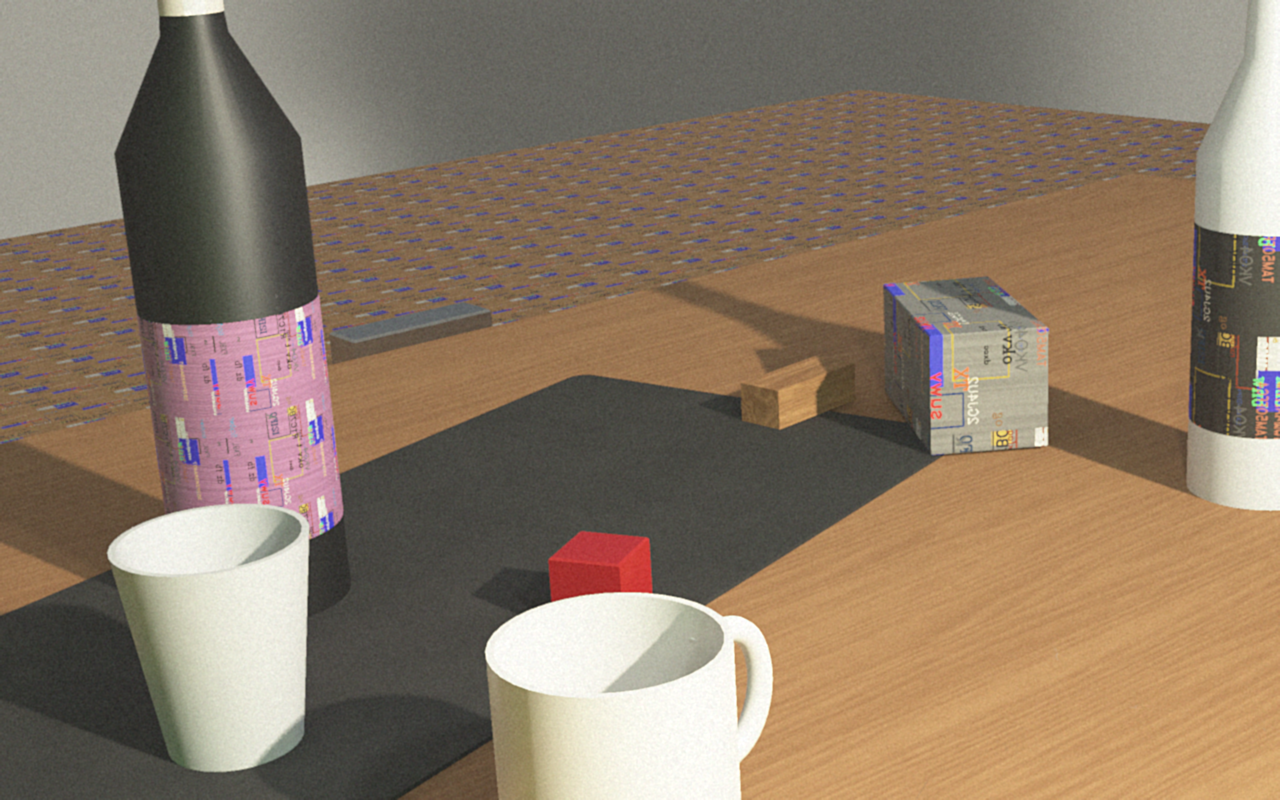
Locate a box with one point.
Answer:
(966, 365)

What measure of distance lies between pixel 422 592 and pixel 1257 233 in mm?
466

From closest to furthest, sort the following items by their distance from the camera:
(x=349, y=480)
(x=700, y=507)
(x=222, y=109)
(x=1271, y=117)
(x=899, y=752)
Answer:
(x=899, y=752) → (x=222, y=109) → (x=1271, y=117) → (x=700, y=507) → (x=349, y=480)

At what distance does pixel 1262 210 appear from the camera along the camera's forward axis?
36.94 inches

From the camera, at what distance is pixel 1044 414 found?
1.09 m

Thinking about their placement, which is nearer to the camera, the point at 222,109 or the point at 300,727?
the point at 300,727

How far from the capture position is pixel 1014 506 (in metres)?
1.01

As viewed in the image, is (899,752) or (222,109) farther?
(222,109)

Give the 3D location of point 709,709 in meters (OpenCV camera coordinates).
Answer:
(0.024, 0.107, 0.632)

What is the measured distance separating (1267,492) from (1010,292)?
1.657ft

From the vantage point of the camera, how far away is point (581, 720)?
61.6 centimetres

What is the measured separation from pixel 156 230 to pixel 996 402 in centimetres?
50.1

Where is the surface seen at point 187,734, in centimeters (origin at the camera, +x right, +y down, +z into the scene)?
(-18.7, 13.8, 75.9)

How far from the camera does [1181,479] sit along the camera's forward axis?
1.04 metres

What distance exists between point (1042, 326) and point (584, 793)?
0.55m

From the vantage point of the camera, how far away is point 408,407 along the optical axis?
1.26 meters

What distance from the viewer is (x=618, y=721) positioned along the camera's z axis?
615 millimetres

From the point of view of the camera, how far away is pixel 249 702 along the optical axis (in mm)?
754

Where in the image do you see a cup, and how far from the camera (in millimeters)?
(220, 629), 737 millimeters
